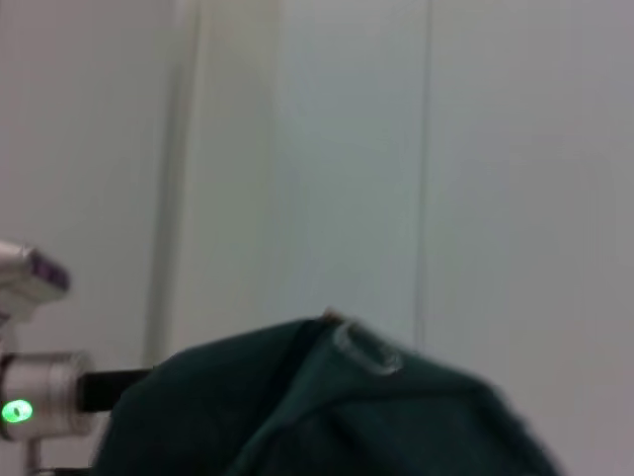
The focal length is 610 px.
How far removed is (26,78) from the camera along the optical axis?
1.234 meters

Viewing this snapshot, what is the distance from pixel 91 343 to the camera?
1262 millimetres

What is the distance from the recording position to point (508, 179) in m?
0.651

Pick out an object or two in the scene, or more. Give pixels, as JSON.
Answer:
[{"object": "green light", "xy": [13, 412]}]

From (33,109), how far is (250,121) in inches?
18.22

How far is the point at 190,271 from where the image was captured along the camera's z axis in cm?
125.3

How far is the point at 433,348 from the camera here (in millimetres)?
709

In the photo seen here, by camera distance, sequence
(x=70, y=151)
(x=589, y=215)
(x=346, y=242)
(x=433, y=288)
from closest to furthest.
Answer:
(x=589, y=215)
(x=433, y=288)
(x=346, y=242)
(x=70, y=151)

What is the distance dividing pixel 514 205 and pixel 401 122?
0.696ft

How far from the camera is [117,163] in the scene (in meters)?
1.293

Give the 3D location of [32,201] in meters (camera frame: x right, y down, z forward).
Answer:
(-0.562, -0.073, 1.229)

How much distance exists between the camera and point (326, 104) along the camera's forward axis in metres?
0.925

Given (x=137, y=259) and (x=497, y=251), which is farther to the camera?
(x=137, y=259)

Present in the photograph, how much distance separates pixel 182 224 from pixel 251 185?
28.7 centimetres

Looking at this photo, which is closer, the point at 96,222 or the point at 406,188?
the point at 406,188

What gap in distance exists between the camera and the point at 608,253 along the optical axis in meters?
0.557

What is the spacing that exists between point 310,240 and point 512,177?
35.7 cm

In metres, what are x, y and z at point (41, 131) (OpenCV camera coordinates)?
(-0.550, -0.213, 1.240)
